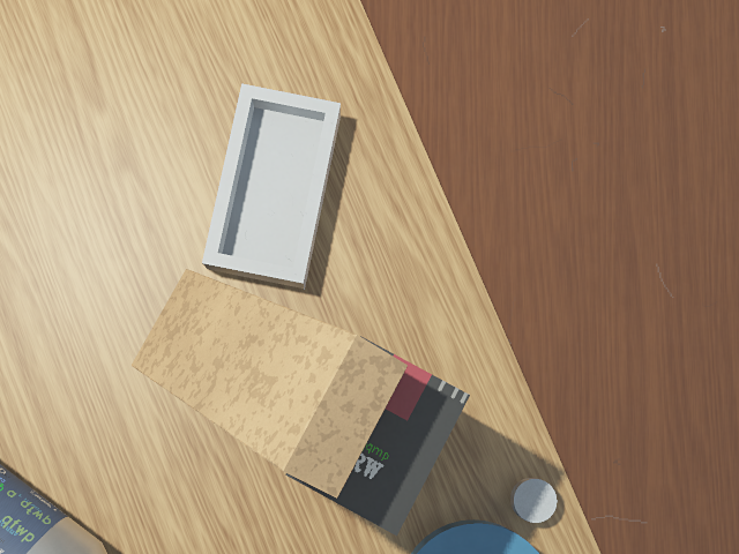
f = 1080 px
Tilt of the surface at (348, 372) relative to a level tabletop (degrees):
33 degrees
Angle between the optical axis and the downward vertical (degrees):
8 degrees
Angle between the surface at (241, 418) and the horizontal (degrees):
57 degrees
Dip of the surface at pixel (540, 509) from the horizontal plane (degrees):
0 degrees
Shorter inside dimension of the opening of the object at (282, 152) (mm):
36 mm
